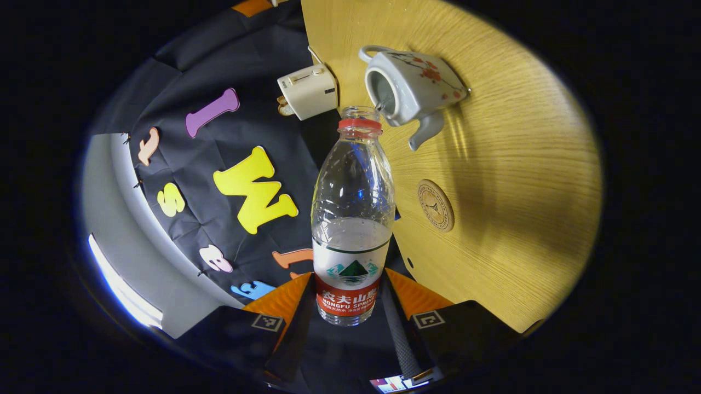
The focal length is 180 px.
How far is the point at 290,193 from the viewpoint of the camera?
0.65m

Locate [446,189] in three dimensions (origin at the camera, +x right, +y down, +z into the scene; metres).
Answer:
(0.136, -0.019, 0.217)

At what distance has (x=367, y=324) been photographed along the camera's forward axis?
683 mm

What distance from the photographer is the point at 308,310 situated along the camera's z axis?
0.312 ft

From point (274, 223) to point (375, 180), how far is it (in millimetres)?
688

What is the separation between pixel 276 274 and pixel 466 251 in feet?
2.83

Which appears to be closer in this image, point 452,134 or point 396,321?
point 396,321

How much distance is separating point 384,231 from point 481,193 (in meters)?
0.13

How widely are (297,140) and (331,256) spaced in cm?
59.7

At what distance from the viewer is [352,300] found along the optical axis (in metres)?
0.11

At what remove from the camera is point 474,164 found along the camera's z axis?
142mm

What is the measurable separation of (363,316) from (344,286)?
0.188 feet

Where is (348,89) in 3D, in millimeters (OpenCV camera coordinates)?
(-3, -322, 360)

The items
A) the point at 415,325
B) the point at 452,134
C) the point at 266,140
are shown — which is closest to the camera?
the point at 415,325

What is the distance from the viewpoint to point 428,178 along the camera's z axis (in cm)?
25.3

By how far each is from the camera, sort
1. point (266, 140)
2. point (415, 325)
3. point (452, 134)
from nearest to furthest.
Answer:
point (415, 325), point (452, 134), point (266, 140)

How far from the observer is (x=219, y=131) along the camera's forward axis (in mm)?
540

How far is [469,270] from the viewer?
0.734 ft

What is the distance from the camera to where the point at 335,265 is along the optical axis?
10.5cm

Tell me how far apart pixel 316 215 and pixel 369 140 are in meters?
0.06

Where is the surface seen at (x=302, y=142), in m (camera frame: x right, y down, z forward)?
(-0.174, -0.248, 0.596)

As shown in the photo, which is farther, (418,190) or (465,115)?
(418,190)
